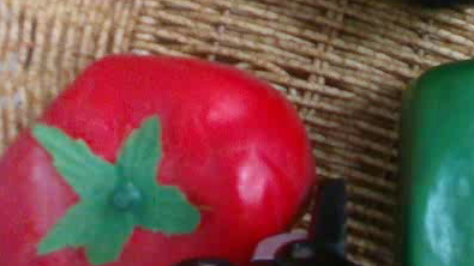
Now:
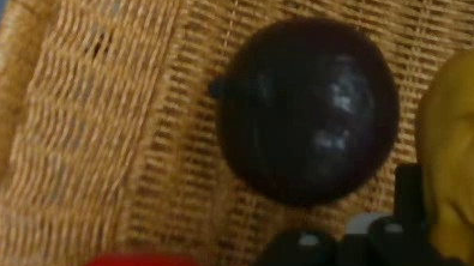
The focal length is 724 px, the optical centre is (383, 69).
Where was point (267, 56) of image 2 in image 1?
out of view
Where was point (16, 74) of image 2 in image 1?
out of view
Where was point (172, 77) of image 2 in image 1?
out of view
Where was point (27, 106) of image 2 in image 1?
out of view
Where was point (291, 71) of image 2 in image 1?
out of view
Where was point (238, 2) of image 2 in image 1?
out of view
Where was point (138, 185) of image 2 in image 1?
out of view
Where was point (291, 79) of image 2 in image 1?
out of view
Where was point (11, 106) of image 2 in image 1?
out of view
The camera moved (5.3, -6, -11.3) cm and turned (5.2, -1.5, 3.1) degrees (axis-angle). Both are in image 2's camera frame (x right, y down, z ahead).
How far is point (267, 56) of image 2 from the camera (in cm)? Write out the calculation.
Same point in image 1: out of view, so can't triangulate
Depth by eye ≈ 29.1 cm
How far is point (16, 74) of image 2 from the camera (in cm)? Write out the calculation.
Same point in image 1: out of view, so can't triangulate
Depth by eye ≈ 30.6 cm
